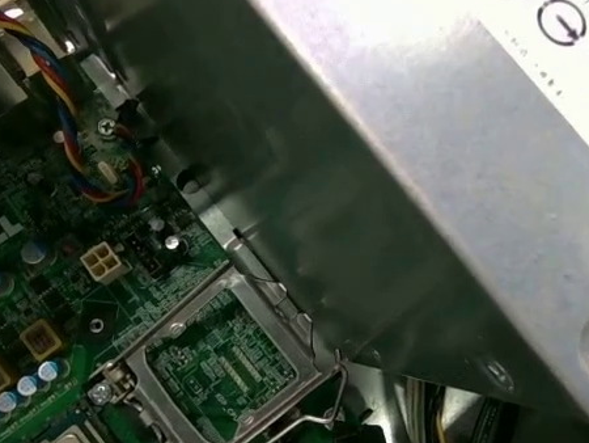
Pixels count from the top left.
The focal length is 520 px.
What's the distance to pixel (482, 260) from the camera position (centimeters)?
approx. 4.9 centimeters

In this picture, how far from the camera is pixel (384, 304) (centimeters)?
approx. 8.5 centimeters

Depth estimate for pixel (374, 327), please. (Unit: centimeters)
approx. 10.3 centimeters

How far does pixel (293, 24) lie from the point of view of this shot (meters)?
approx. 0.053 meters

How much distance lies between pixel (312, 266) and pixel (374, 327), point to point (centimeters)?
approx. 2.2 centimeters

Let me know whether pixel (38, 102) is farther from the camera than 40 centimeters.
no

